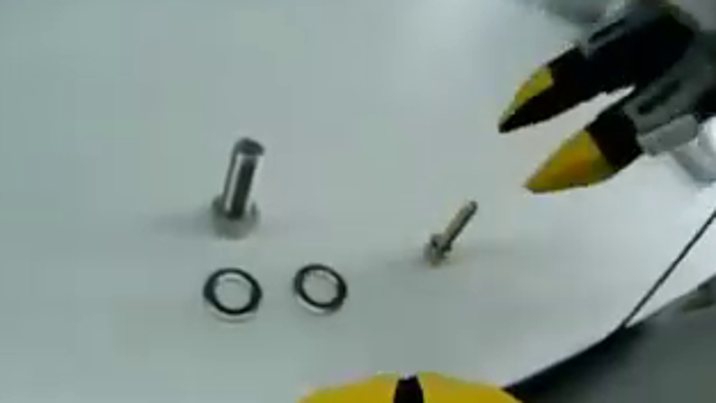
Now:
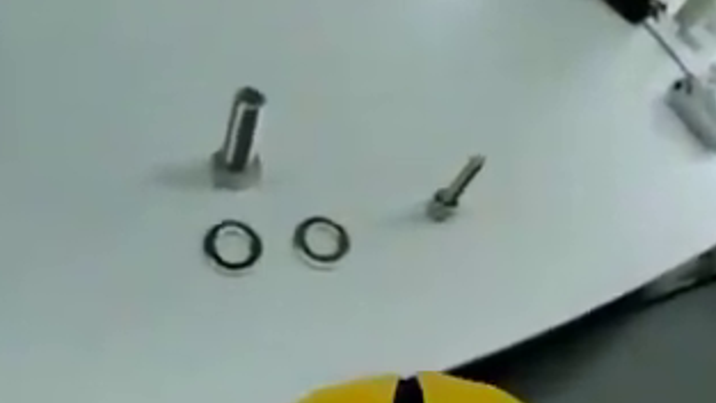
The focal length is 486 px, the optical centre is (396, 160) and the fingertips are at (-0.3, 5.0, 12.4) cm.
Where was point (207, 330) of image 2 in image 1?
[206, 374]
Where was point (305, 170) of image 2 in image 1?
[303, 216]
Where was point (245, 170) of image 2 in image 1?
[243, 217]
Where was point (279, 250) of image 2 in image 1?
[278, 297]
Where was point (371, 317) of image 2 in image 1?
[369, 360]
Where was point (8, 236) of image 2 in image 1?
[8, 278]
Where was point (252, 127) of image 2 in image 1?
[250, 176]
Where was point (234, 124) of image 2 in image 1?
[233, 173]
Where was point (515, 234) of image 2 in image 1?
[510, 276]
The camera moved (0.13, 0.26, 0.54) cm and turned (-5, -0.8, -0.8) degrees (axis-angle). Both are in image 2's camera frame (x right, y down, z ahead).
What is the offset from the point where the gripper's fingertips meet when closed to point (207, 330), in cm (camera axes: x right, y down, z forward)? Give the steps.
Match in image 1: (206, 374)
Lens distortion: too large to triangulate
Depth ~ 23.8 cm
Right of the camera ~ -10.3 cm
Down from the camera ~ 9.3 cm
Offset = (right, down, depth) - fingertips = (-10.3, 9.3, 23.8) - (-0.3, 5.0, 12.4) = (-10.0, 4.3, 11.4) cm
Would closing now pinch that exact spot? no
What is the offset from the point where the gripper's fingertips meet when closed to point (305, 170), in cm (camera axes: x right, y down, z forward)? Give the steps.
Match in image 1: (303, 216)
Lens distortion: small
Corrected for the turn = (303, 216) rotated by (5, 0.8, 0.8) degrees = (310, 172)
Disparity in x = 310 - 305 = 5 px, too small to triangulate
Depth ~ 33.5 cm
Right of the camera = (x - centre x) * depth / focal length = (305 - 396) * 33.5 / 486 = -6.3 cm
Down from the camera = (y - centre y) * depth / focal length = (170 - 160) * 33.5 / 486 = 0.7 cm
Offset = (right, down, depth) - fingertips = (-6.3, 0.7, 33.5) - (-0.3, 5.0, 12.4) = (-6.0, -4.3, 21.1) cm
Would closing now pinch that exact spot? no
